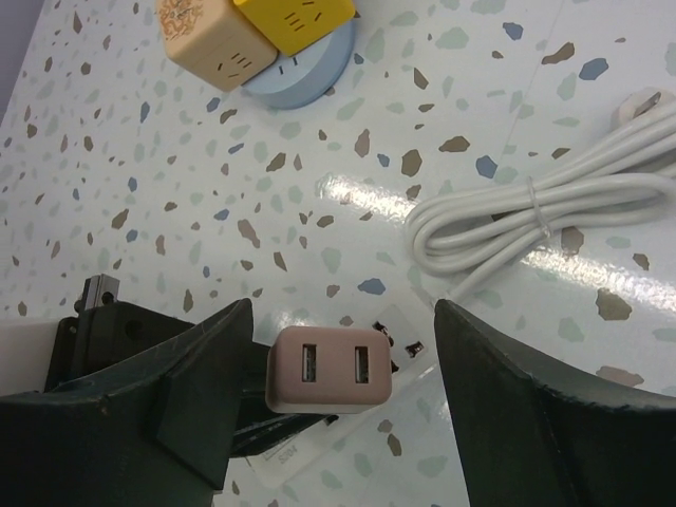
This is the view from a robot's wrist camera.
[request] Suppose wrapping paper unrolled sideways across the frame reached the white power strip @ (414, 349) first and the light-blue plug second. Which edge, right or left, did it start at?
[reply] right
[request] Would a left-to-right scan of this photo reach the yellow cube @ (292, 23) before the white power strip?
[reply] yes
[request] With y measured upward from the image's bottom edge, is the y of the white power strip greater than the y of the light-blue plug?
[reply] no
